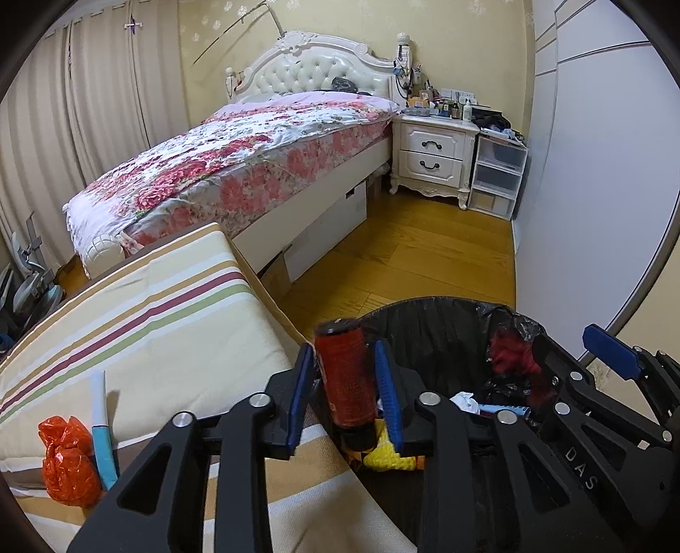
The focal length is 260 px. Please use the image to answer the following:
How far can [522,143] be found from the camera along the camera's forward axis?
1091mm

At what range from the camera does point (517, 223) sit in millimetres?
1320

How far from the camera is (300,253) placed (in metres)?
1.087

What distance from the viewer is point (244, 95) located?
196.4 centimetres

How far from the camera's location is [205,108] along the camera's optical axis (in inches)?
89.48

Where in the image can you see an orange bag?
(64, 464)

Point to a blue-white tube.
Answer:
[102,426]

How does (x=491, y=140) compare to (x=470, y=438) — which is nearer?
(x=470, y=438)

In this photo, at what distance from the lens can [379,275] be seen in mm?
1139

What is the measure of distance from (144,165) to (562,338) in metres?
1.557

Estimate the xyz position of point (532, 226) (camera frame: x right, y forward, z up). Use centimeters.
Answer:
(85.8, 93.4, 26.8)

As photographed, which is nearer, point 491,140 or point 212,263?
point 212,263

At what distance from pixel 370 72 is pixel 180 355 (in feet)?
6.888

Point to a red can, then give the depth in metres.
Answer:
(344, 374), 0.109 metres

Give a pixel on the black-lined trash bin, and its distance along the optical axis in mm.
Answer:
[429, 315], 282 mm

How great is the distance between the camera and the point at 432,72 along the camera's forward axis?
131.8cm

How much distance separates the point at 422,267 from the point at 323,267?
0.455 meters

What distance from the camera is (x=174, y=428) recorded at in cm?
5.5

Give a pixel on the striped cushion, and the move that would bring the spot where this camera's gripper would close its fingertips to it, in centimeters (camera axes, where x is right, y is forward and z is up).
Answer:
[170, 340], offset (-13.7, 4.0, -0.9)

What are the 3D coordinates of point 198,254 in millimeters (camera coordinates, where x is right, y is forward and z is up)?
(-158, 253, 35)

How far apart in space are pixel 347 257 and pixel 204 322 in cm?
107.4

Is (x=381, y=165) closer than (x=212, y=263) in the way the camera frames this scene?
No
